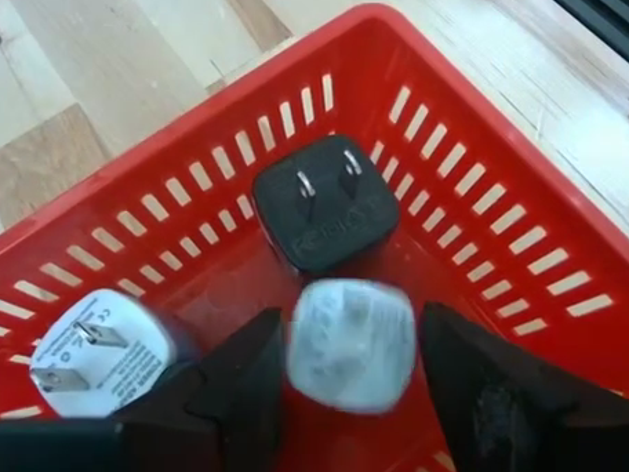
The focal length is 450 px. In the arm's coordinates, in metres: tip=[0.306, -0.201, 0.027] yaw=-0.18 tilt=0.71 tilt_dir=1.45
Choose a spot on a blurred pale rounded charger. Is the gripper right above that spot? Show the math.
Blurred pale rounded charger: at (346, 341)
Where the gripper would land: (357, 321)
Gap right in the picture ≈ -0.002 m
Gap up in the picture ≈ -0.006 m
Picture right, in the arm's axes = (cos(yaw), sin(yaw)) = (cos(-0.18), sin(-0.18)) = (0.984, -0.179)
Picture up, in the arm's axes = (-sin(yaw), cos(yaw)) = (0.179, 0.984)
Move = gap right × picture right + gap up × picture up = -0.002 × (0.984, -0.179) + (-0.006) × (0.179, 0.984) = (-0.003, -0.006) m
New position = tip + move = (0.306, -0.201) + (-0.003, -0.006) = (0.303, -0.207) m
Distance to move = √((-0.003)² + (-0.006)²) = 0.007 m
Lined up (within 0.02 m)? 0.007 < 0.02, so yes
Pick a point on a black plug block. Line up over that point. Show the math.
Black plug block: at (324, 202)
Where the gripper would land: (357, 321)
Gap right in the picture ≈ -0.008 m
Gap up in the picture ≈ 0.030 m
Picture right, in the arm's axes = (cos(yaw), sin(yaw)) = (cos(-0.18), sin(-0.18)) = (0.984, -0.179)
Picture up, in the arm's axes = (-sin(yaw), cos(yaw)) = (0.179, 0.984)
Move = gap right × picture right + gap up × picture up = -0.008 × (0.984, -0.179) + 0.030 × (0.179, 0.984) = (-0.003, 0.031) m
New position = tip + move = (0.306, -0.201) + (-0.003, 0.031) = (0.303, -0.170) m
Distance to move = √((-0.003)² + 0.031²) = 0.031 m
Lined up already (within 0.02 m)? 0.031 ≥ 0.02, so no
